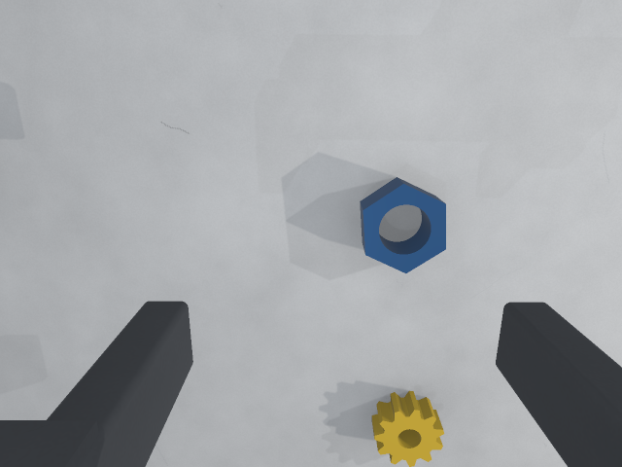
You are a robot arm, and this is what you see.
After going 20cm forward, am I still short of the gear at column 404, row 418? Write 1 for yes and 0 for no.
0

I'm teleoperating. How do I nudge the gripper in its own frame to get to point column 282, row 173? Reply in plain English.
Travel 2.5cm to the left, 3.2cm up and 10.2cm forward.

how far do I still have to push forward to be even with the nut at column 416, row 244
Reply in plain English.
8.6cm along the approach axis.

I need to center on the gear at column 404, row 418. Shift left or right? Reply in plain English.
I'd say right.

